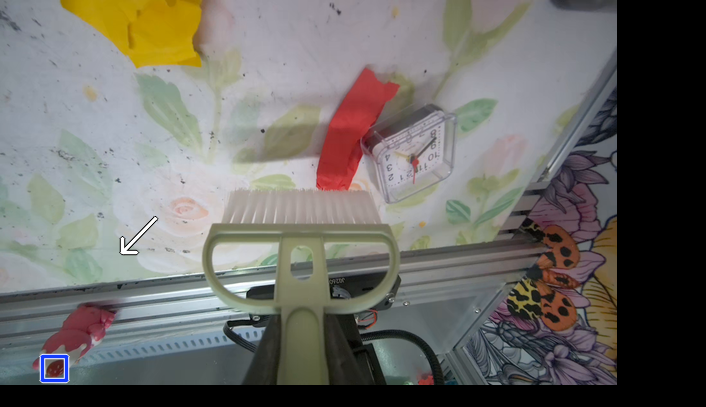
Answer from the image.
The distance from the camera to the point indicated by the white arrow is 208 mm.
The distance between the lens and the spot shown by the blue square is 195 mm.
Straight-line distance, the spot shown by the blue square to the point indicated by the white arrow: 111 mm.
